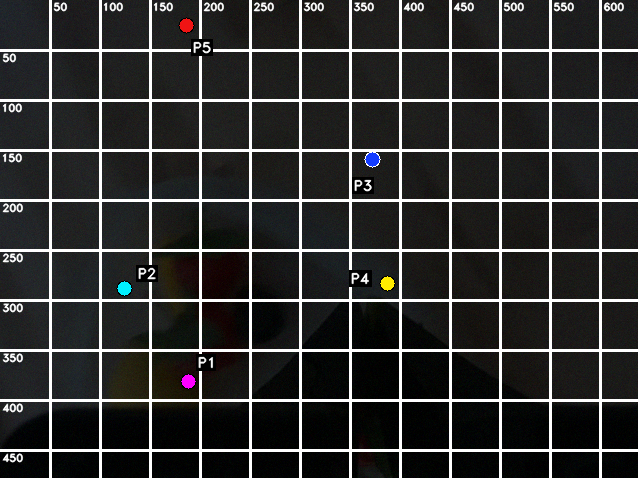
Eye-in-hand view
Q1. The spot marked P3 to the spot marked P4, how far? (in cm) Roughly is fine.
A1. approximately 5 cm

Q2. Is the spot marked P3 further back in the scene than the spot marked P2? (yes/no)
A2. no

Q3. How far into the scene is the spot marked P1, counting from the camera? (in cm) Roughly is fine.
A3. approximately 19 cm

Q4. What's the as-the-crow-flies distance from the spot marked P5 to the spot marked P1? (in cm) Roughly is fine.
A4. approximately 17 cm

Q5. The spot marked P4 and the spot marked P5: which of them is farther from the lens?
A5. the spot marked P5

